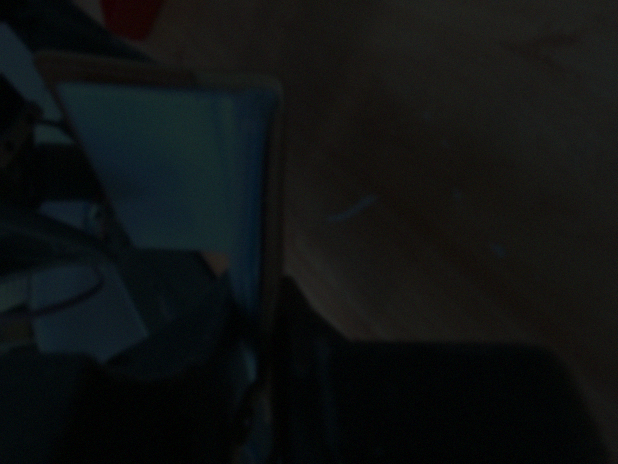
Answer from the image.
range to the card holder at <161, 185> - 157 millimeters
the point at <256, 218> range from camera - 103 millimeters
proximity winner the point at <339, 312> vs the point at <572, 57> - The point at <572, 57>
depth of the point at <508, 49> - 152 millimeters
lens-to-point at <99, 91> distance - 123 millimeters
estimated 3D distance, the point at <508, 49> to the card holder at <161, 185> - 136 millimeters
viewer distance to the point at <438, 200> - 174 millimeters
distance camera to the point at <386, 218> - 193 millimeters
